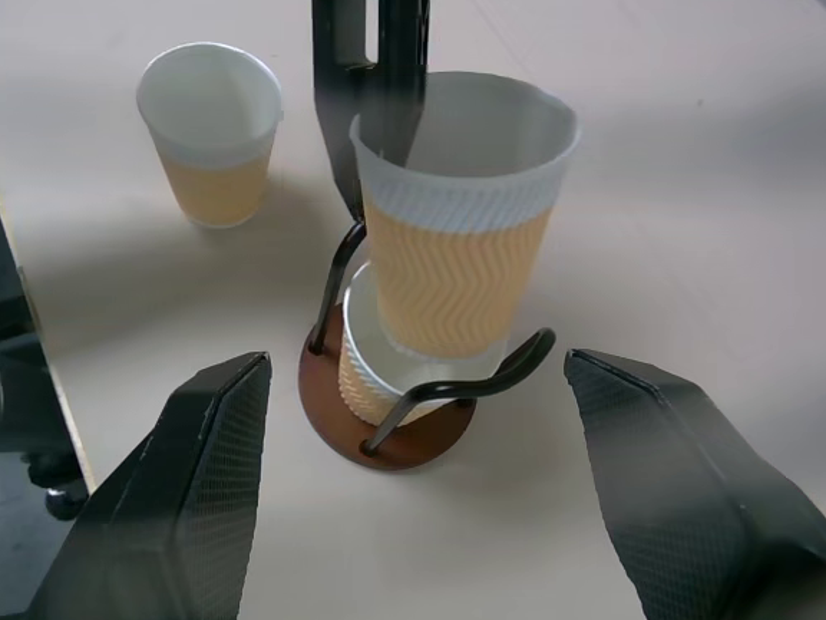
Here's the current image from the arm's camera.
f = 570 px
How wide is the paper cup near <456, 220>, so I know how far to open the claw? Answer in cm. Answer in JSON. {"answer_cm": 6.1}
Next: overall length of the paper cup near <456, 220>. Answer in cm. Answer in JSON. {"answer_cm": 10.2}
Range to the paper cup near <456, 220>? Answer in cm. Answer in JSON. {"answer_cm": 16.6}
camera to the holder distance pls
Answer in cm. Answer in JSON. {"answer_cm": 31.6}
